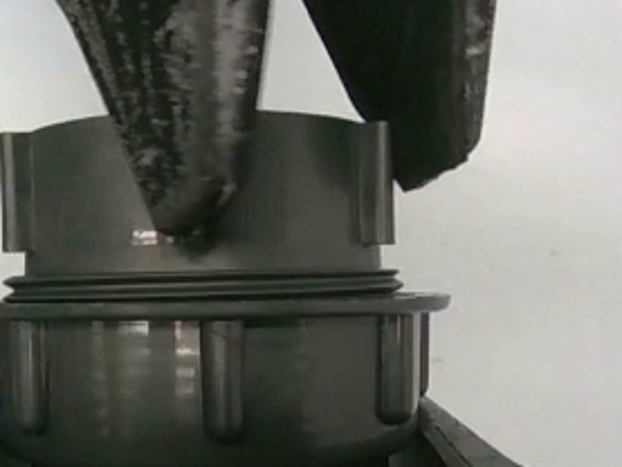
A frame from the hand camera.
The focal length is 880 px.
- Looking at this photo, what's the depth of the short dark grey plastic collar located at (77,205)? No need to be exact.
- 11 centimetres.
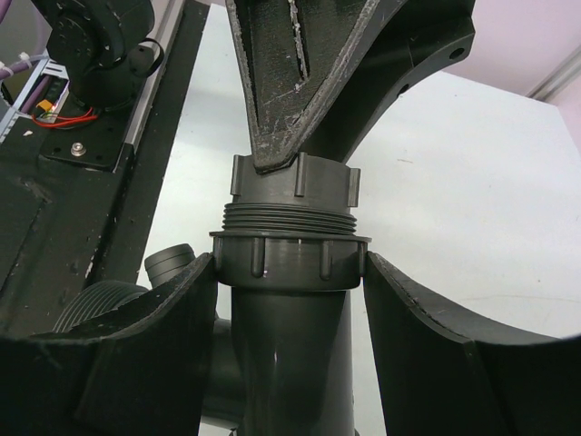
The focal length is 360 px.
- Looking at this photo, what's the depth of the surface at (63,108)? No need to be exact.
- 39 centimetres.
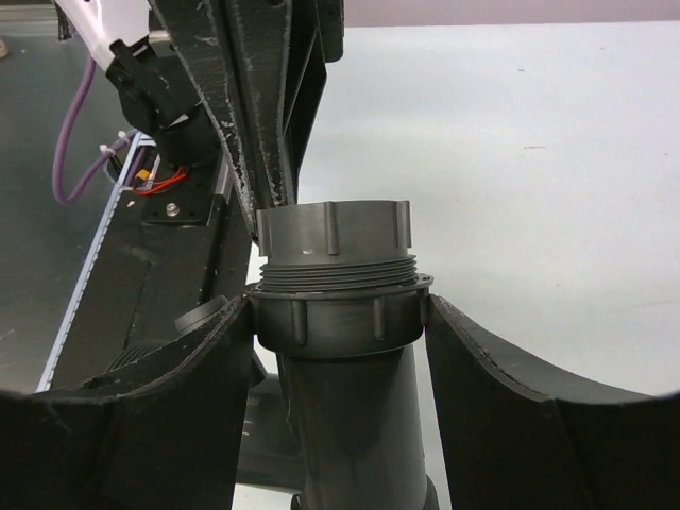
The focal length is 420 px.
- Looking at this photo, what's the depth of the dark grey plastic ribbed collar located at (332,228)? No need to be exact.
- 13 centimetres.
